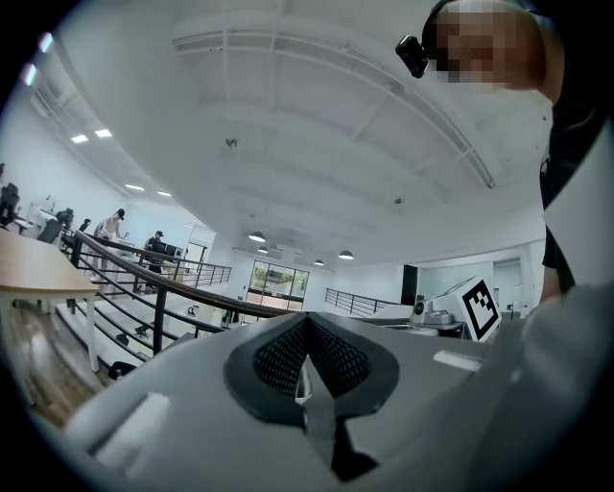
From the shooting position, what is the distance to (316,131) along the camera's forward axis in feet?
7.26

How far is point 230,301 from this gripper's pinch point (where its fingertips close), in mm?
1006

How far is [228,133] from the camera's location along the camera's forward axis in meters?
2.35

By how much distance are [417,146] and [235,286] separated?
9057mm

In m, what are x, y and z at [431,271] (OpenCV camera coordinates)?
(4.839, 1.091, 4.587)

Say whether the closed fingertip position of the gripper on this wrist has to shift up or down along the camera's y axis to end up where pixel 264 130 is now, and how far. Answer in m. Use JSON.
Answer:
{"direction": "up", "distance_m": 2.221}

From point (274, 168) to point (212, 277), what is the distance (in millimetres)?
4791

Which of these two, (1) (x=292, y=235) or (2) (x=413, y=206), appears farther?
(1) (x=292, y=235)

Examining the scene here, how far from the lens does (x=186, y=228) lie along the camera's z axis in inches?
192.94

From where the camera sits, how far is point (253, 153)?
2914mm

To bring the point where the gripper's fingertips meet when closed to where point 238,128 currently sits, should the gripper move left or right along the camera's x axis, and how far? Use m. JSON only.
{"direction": "left", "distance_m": 1.356}

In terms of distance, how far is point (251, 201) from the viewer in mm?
4863

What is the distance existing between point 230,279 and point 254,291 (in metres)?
1.51

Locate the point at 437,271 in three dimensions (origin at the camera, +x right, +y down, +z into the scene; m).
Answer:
(4.944, 1.057, 4.331)

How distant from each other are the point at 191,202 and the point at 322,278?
25.040 feet

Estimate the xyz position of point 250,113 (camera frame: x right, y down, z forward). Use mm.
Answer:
(-986, -2276, 1939)

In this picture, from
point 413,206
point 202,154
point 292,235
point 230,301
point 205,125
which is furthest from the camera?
point 292,235

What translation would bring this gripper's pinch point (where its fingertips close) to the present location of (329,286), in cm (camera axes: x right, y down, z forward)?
(137.8, 263.0, 858.6)

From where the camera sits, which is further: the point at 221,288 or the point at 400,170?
the point at 221,288

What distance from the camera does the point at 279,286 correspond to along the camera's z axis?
26.316ft

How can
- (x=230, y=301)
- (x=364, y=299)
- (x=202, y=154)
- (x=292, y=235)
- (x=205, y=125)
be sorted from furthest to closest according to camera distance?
(x=292, y=235), (x=364, y=299), (x=202, y=154), (x=205, y=125), (x=230, y=301)

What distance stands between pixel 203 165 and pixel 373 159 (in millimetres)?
3687

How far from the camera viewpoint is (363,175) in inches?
119.02

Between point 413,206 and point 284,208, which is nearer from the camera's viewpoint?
point 413,206

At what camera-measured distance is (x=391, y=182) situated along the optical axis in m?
2.95

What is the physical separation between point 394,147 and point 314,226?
13.079ft

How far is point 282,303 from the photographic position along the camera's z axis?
7.89m
